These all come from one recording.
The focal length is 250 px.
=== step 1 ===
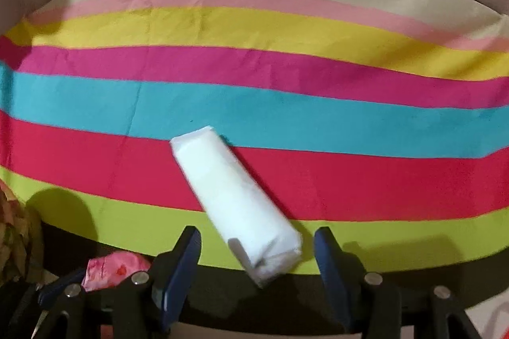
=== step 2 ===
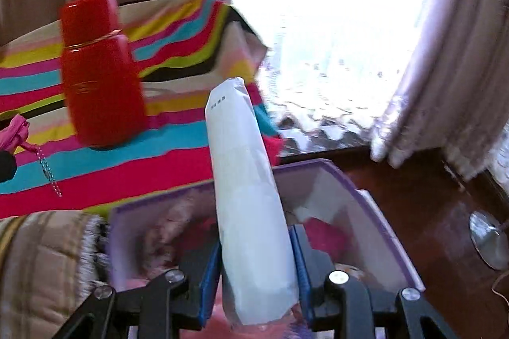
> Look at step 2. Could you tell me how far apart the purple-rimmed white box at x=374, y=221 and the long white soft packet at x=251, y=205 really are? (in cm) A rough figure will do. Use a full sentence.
Taking depth into account, the purple-rimmed white box at x=374, y=221 and the long white soft packet at x=251, y=205 are 25 cm apart.
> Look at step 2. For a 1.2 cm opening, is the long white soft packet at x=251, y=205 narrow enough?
no
